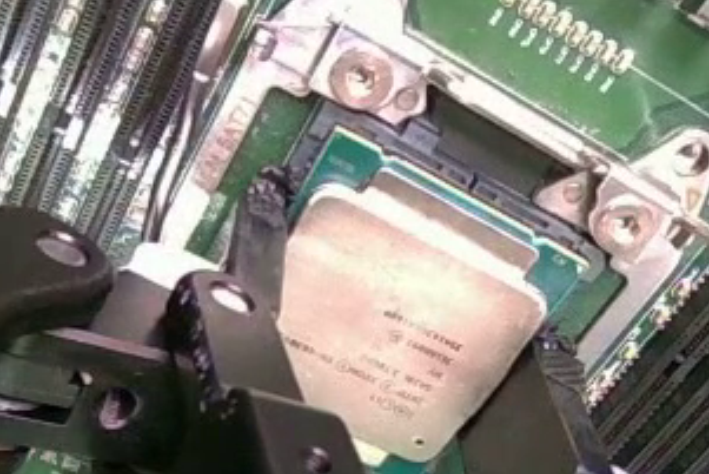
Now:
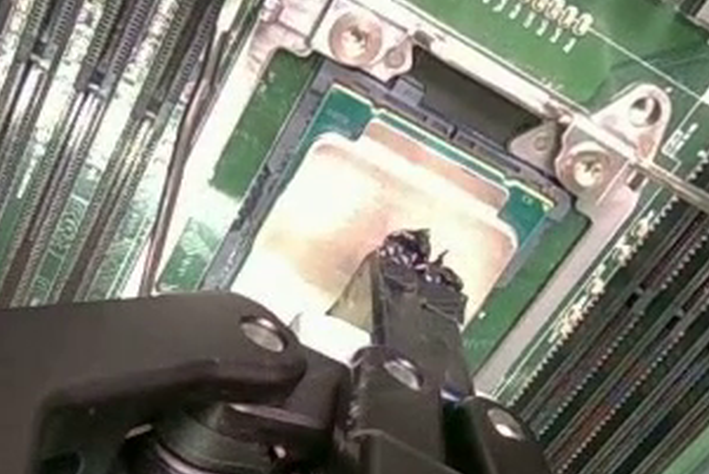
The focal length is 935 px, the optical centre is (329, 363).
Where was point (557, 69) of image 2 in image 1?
[592, 112]
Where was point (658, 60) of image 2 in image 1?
[708, 101]
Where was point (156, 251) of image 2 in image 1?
hidden
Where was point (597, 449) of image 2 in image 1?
out of view
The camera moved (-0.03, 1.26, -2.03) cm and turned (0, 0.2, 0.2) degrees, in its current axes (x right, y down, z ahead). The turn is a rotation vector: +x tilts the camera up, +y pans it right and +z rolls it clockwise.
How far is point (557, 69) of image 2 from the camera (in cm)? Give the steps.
Same point in image 1: (592, 112)
Lens distortion: small
Without the rotation = (592, 112) rotated by (0, -0.2, -0.2) degrees = (588, 111)
Parallax in y = 111 - 69 = 42 px
Pixels from centre = 111 - 363 = -252 px
Depth = (focal length × move down - pixels from centre × move ahead) / parallax = (935 × 1.26 - (-252) × (-2.03)) / 42 = (1178.1 - 511.56) / 42 = 666.54 / 42 = 15.9 cm
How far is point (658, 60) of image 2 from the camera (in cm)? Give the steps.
Same point in image 1: (708, 101)
Lens distortion: small
Without the rotation = (708, 101) rotated by (0, -0.2, -0.2) degrees = (703, 100)
Parallax in x = 703 - 658 = 45 px
Pixels from centre = 703 - 329 = 374 px
Depth = (focal length × move right - pixels from centre × move ahead) / parallax = (935 × (-0.03) - 374 × (-2.03)) / 45 = (-28.05 - (-759.22)) / 45 = 731.17 / 45 = 16.2 cm
